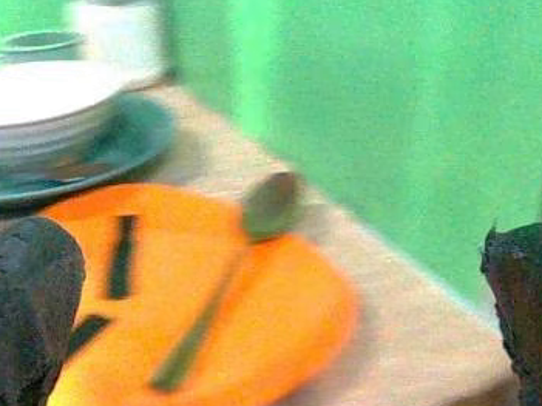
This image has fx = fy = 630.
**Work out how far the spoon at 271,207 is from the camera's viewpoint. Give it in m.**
about 0.394 m

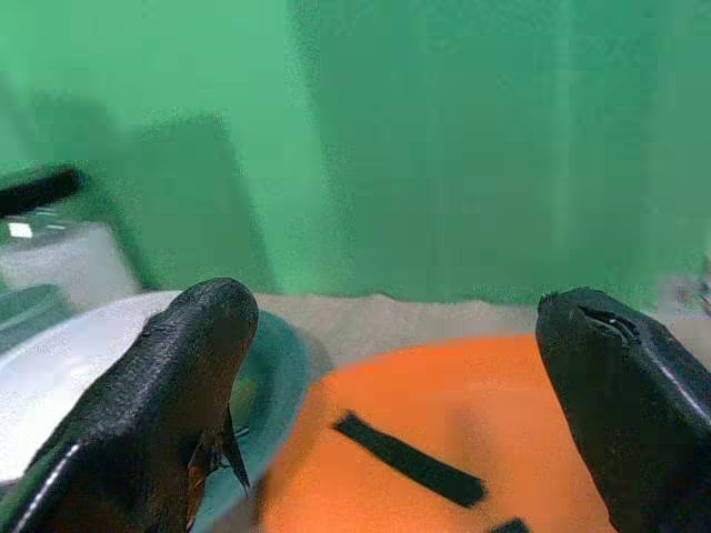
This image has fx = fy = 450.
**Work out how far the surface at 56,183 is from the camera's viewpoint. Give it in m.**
about 0.394 m

